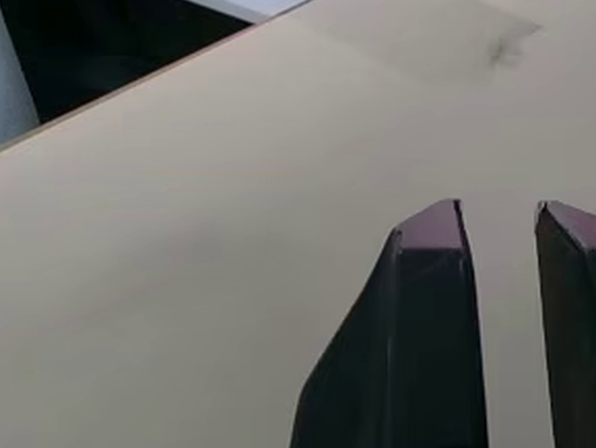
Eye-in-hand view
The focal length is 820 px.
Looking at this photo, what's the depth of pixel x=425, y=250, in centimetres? 7.9cm
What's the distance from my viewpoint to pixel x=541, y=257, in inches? 3.6in
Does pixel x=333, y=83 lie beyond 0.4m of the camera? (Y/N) N
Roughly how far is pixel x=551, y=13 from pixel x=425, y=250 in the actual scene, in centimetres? 22.0cm
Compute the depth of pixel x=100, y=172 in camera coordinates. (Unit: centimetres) 20.2cm
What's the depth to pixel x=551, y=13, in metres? 0.272m
